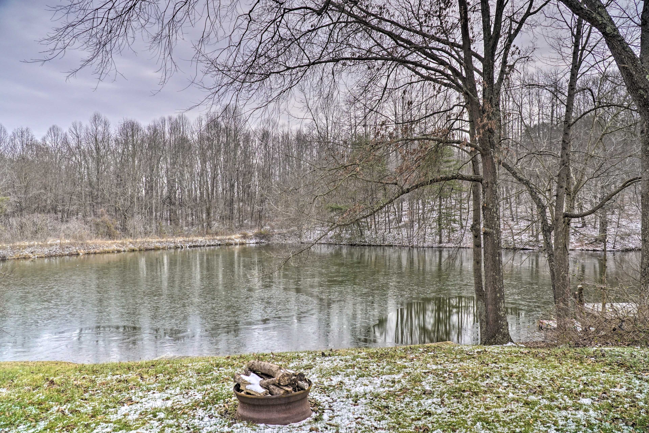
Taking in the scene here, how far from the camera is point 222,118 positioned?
4.38m

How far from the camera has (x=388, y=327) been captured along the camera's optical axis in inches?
393

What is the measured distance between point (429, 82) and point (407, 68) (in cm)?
59

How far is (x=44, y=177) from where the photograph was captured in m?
39.9

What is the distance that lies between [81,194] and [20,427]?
146ft

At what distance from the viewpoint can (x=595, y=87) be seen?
37.9ft

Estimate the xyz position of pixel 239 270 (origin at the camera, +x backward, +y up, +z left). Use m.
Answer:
(-19.52, -2.85, 4.50)

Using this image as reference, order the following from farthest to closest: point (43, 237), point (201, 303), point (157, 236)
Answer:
point (157, 236) → point (43, 237) → point (201, 303)

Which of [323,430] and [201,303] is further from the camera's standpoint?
[201,303]

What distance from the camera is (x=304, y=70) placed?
4.83 metres

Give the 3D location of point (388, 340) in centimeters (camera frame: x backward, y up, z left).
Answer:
(-888, -301, -156)

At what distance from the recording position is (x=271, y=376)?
3600 mm

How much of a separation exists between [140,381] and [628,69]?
20.3ft

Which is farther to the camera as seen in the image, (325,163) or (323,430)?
(325,163)

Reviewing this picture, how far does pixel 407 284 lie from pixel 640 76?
1297 cm

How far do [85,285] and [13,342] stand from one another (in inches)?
285

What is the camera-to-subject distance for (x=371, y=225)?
33000 millimetres

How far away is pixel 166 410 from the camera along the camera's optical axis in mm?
3701

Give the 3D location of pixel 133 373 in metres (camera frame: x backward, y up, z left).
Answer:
(-5.16, -2.21, 2.69)

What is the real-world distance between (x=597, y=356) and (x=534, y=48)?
639cm

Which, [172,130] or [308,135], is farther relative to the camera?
[172,130]

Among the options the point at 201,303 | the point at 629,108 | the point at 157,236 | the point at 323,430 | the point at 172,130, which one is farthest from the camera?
the point at 172,130

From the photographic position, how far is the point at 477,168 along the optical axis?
8.30 m
